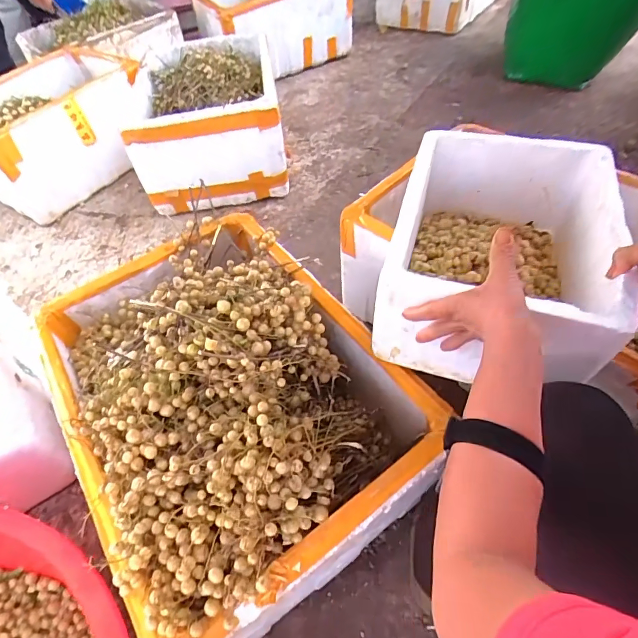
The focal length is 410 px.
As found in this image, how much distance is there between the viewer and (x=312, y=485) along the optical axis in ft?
1.59

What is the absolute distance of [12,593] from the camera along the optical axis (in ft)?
2.03

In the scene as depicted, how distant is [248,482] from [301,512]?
0.07 m

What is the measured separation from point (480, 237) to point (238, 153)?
75.3cm

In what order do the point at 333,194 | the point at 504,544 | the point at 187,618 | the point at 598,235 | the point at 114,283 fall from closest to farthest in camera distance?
the point at 504,544 < the point at 187,618 < the point at 598,235 < the point at 114,283 < the point at 333,194

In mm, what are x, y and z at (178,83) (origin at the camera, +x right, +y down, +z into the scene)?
(-418, -696, 1204)

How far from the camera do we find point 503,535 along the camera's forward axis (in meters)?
0.26

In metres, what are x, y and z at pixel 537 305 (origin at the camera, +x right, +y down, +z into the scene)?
(0.224, -0.013, 0.437)

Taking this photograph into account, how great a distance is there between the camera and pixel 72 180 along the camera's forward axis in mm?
1280

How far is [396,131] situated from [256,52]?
54.2 centimetres

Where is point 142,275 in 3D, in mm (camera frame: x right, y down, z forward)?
(-330, -82, 750)

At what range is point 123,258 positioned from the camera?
1176 millimetres

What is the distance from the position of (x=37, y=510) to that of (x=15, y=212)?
1.03 m

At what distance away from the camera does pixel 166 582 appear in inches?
16.57

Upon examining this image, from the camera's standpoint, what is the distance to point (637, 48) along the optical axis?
1492 millimetres

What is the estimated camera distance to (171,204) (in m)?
1.22

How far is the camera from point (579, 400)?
45.2 centimetres

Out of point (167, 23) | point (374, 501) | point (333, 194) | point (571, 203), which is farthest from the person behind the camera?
point (167, 23)

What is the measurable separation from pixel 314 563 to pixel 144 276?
56.8 cm

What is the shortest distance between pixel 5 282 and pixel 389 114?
4.638 feet

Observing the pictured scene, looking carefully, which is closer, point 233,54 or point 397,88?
point 233,54

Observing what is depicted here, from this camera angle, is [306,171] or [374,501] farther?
[306,171]

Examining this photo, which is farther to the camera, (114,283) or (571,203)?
(114,283)
